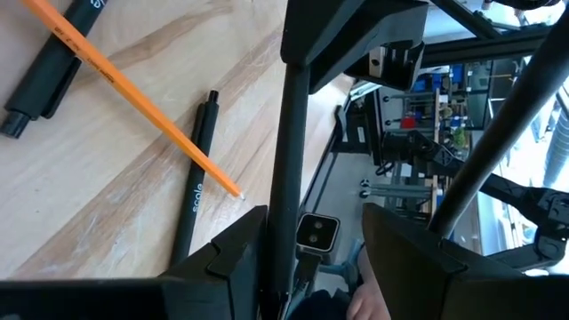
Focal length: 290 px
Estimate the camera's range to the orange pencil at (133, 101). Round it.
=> About 14 centimetres from the camera.
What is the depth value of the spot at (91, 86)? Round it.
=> Its depth is about 13 centimetres.
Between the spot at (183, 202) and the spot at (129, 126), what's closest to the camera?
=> Should be the spot at (129, 126).
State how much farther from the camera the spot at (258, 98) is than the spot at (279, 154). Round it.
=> Estimated 16 centimetres.
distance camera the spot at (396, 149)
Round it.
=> Maybe 71 centimetres.
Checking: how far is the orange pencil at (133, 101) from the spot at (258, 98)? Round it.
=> Just about 13 centimetres.
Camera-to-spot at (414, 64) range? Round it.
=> Maybe 19 centimetres.
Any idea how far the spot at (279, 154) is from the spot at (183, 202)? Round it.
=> About 11 centimetres apart.
